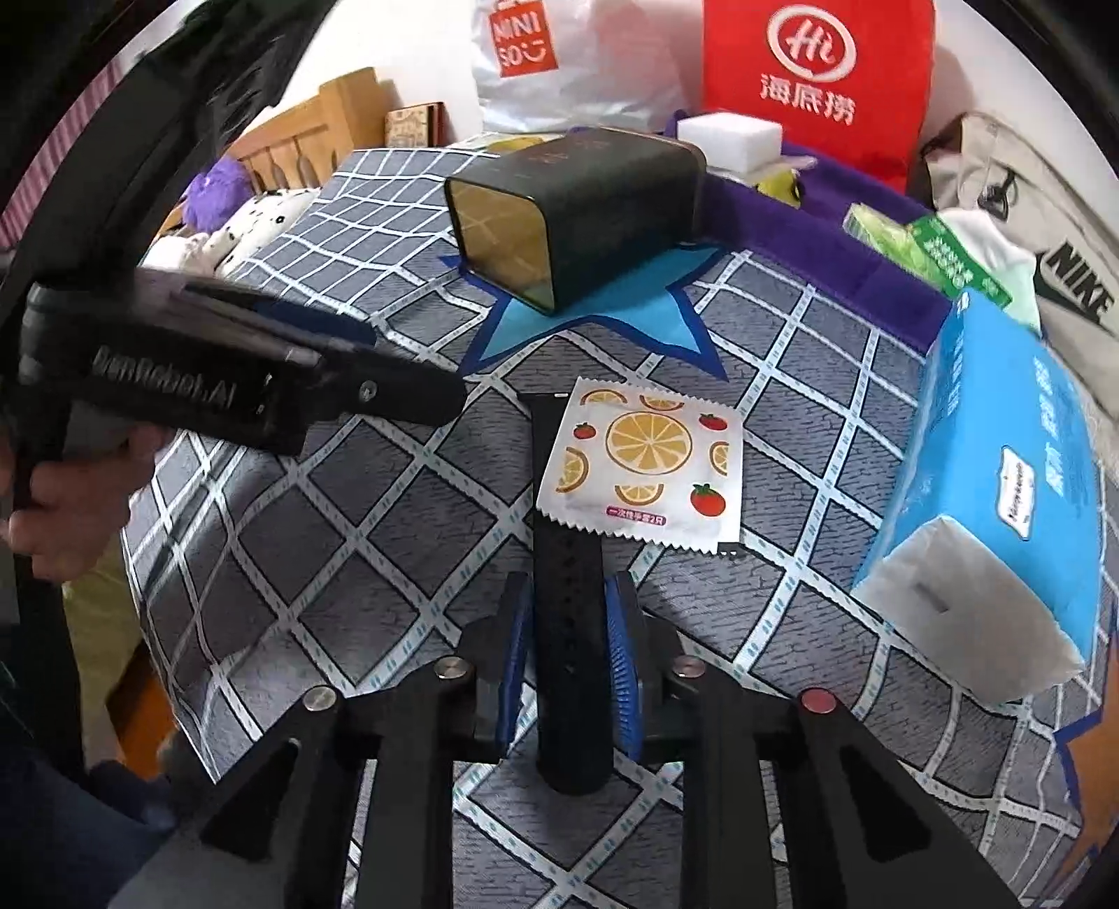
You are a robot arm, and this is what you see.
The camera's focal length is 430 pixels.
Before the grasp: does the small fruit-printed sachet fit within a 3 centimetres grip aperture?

nope

